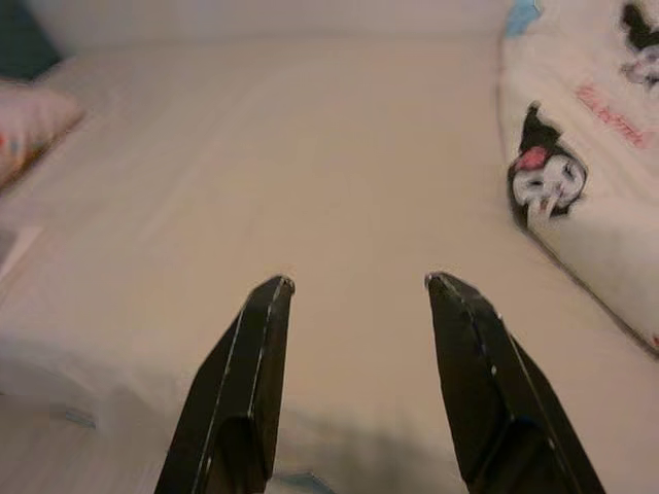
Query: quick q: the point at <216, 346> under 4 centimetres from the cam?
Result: no
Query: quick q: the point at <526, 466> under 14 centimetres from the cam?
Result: yes
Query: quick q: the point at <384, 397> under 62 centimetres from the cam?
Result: yes
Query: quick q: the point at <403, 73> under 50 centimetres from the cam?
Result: no
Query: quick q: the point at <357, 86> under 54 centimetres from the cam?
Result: no
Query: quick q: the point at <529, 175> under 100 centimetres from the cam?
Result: yes
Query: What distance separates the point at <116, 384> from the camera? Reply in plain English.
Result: It's 55.3 centimetres away.
